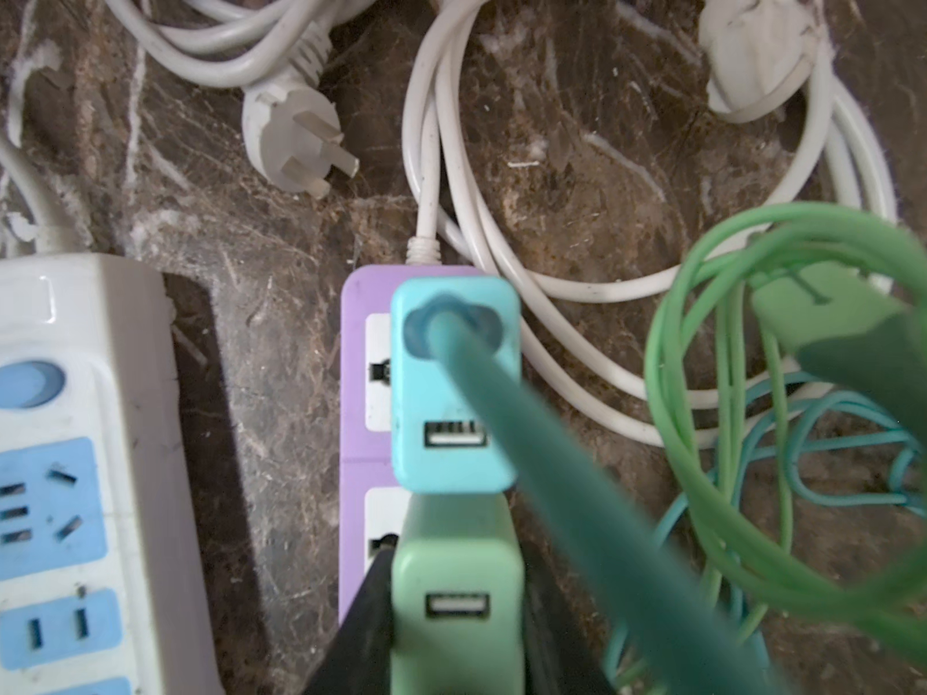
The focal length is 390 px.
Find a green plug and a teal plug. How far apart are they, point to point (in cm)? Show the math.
Green plug: pixel (456, 607), depth ≈ 7.4 cm
Teal plug: pixel (419, 391), depth ≈ 7.4 cm
Difference in the image plane ≈ 3.9 cm
Depth difference = 7.4 − 7.4 = 0.0 cm
Distance = √(difference in the image plane² + depth difference²) = √(3.9² + 0.0²) = 3.9 cm
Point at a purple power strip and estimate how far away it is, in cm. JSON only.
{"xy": [353, 336], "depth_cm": 11.8}
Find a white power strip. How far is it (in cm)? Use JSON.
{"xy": [131, 372], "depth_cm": 12.1}
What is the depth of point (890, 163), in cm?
16.6
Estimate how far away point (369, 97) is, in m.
0.152
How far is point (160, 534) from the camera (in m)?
0.122
